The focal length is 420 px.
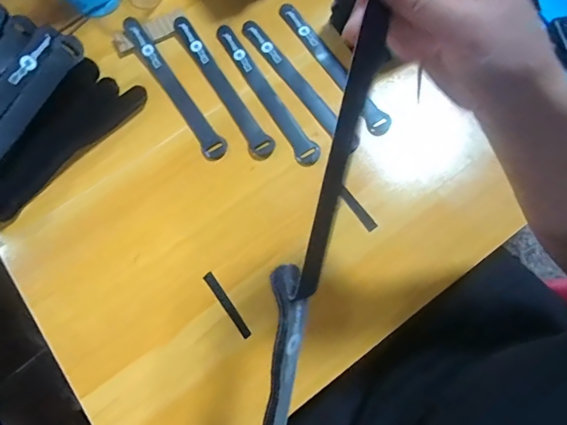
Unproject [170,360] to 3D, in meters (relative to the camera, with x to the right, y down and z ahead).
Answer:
(-0.106, 0.139, 0.390)

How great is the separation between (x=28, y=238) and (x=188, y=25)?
0.298 m

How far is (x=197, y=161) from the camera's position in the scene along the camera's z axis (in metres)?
0.446

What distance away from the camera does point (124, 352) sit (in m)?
0.391

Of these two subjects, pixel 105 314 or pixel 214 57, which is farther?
pixel 214 57

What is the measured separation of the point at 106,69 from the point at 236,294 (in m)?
0.305

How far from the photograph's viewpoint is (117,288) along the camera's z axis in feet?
1.329

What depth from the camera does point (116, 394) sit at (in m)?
0.379

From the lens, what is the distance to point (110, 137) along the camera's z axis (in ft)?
1.495

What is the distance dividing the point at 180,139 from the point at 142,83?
0.087m

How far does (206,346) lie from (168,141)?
21.9 centimetres

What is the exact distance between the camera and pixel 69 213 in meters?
0.423

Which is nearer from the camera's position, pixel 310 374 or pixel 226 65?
pixel 310 374

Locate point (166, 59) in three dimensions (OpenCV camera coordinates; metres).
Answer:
(-0.136, -0.178, 0.485)

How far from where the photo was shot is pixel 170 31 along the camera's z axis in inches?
19.62

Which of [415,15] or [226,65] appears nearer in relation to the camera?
[415,15]

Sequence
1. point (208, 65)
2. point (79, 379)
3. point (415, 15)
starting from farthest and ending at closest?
point (208, 65), point (79, 379), point (415, 15)

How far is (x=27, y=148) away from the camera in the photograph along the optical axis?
0.437 meters

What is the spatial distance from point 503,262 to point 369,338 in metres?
0.222

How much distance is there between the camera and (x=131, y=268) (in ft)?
1.353

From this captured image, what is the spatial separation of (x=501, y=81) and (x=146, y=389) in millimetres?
372

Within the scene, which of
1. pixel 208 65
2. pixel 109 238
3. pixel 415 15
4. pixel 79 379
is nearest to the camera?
pixel 415 15

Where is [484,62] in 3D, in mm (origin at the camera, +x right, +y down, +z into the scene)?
(102, -76, 212)
